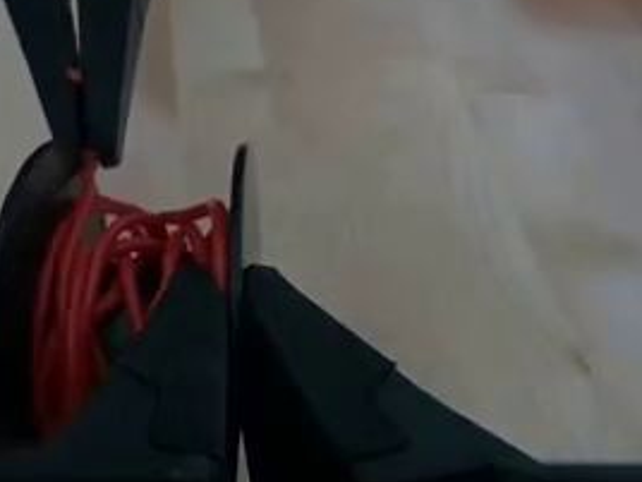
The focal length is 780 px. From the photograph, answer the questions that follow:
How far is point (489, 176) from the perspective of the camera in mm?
335

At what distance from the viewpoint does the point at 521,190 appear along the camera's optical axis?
1.091 ft

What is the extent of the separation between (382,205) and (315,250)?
3.7 centimetres

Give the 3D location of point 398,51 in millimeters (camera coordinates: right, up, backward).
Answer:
(36, 92, -383)

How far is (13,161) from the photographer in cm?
30.0

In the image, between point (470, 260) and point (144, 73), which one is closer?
point (470, 260)

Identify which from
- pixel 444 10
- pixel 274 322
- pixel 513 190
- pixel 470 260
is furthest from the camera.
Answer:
pixel 444 10

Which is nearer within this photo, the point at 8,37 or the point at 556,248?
the point at 556,248

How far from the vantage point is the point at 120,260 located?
0.123 meters

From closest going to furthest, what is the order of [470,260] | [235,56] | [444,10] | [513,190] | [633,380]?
[633,380]
[470,260]
[513,190]
[235,56]
[444,10]

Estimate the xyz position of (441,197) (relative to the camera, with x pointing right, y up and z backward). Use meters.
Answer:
(0.045, 0.018, -0.323)

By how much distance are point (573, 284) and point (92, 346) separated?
226mm

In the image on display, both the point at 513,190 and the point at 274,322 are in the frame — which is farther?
the point at 513,190

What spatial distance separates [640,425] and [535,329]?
0.041m

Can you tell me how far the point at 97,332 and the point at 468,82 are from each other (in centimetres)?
29.0

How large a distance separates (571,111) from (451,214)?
92mm

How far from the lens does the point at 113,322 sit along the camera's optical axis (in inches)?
4.64

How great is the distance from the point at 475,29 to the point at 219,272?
13.14 inches

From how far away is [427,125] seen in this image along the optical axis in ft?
1.148

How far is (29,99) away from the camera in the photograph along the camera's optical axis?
1.068 ft

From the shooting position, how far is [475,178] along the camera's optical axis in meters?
0.333

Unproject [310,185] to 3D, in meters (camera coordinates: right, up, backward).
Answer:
(-0.006, 0.022, -0.316)

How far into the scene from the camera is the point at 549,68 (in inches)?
15.30
